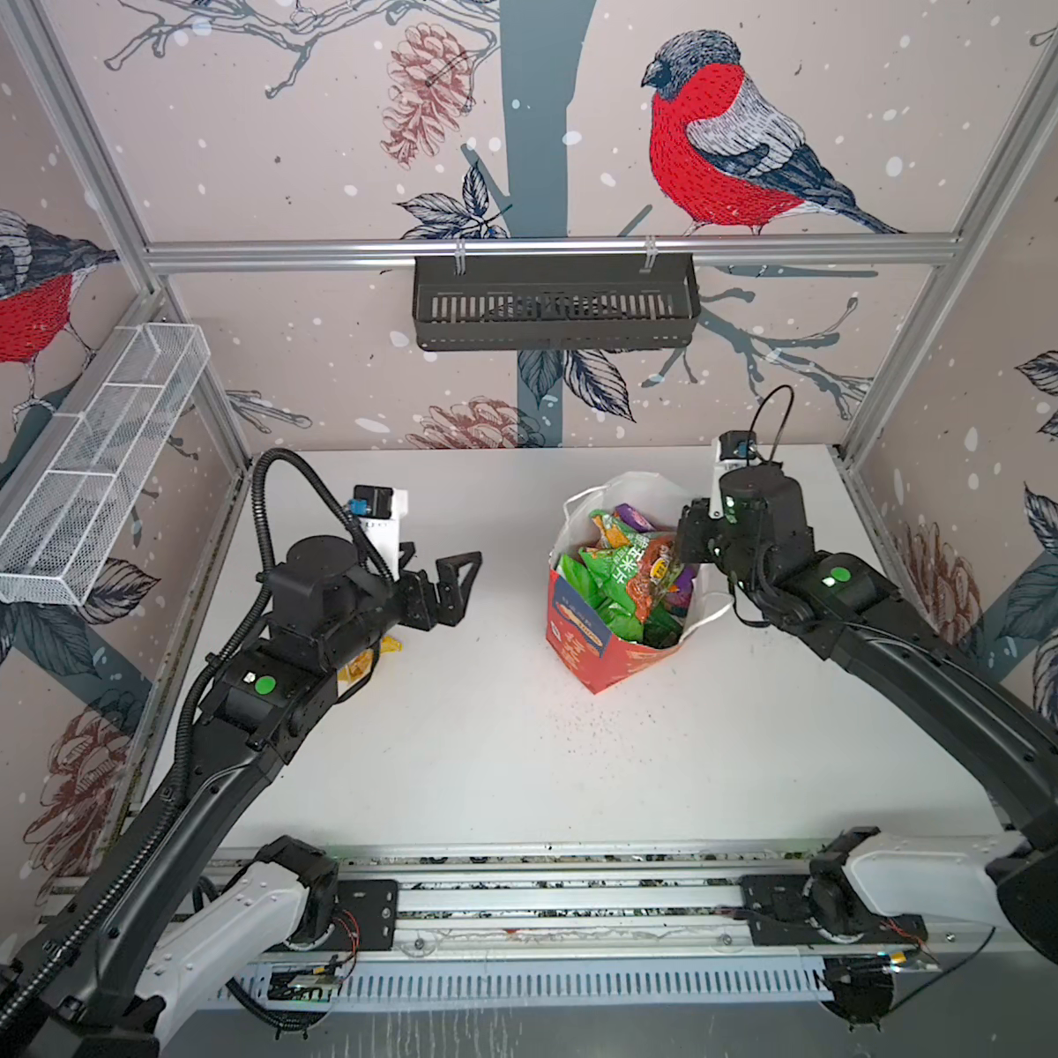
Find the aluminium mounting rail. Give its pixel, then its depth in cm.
(650, 905), 75.8 cm
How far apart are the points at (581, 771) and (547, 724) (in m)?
0.08
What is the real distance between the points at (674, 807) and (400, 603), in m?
0.47
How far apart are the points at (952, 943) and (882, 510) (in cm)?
69.3
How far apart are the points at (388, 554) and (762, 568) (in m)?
0.34
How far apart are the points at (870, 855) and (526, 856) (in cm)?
39.2
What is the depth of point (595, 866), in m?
0.81
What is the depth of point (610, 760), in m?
0.87
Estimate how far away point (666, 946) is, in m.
0.73
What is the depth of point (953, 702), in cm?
46.2
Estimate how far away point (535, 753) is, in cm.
86.7
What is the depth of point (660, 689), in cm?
92.9
